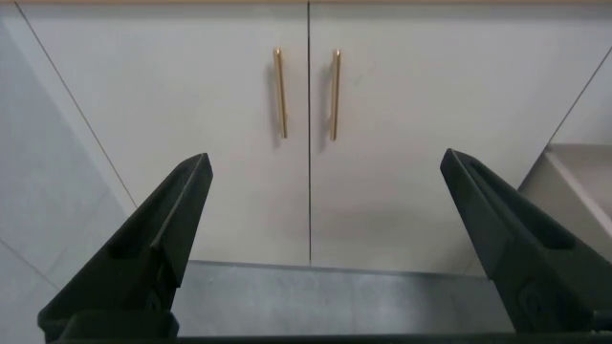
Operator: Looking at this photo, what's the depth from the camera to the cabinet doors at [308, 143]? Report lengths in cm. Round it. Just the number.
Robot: 51
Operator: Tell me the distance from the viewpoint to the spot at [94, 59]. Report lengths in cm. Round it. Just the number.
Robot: 42
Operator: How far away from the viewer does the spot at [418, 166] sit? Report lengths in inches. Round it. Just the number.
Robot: 21
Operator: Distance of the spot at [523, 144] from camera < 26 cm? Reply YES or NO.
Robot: NO
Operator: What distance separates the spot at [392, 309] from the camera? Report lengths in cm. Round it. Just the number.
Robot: 79
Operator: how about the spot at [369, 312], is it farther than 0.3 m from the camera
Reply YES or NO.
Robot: YES
